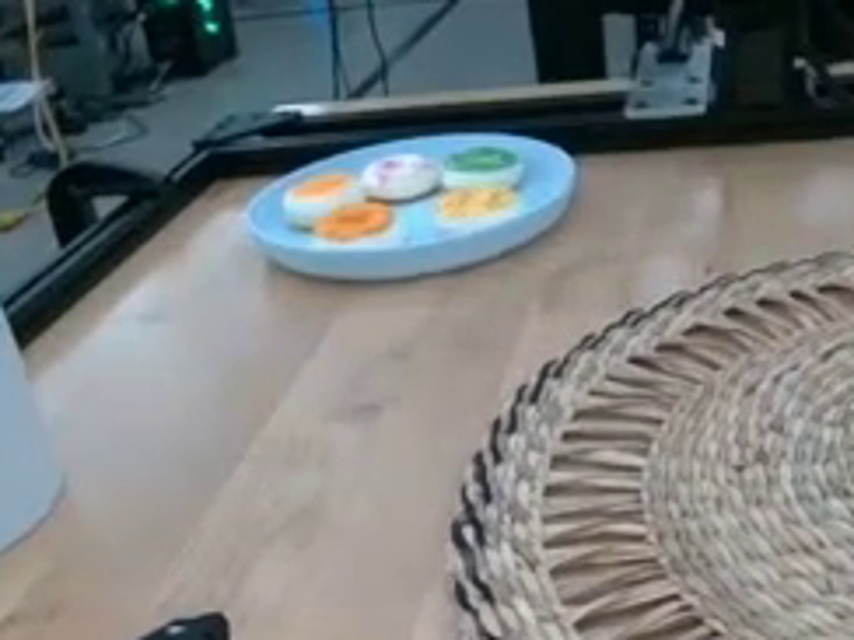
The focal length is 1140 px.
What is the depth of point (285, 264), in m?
0.598
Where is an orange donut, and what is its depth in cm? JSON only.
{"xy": [355, 222], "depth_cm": 60.2}
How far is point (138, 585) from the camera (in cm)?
38.0
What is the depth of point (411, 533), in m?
0.387
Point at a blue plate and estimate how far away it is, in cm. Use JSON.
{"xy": [435, 246], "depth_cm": 56.7}
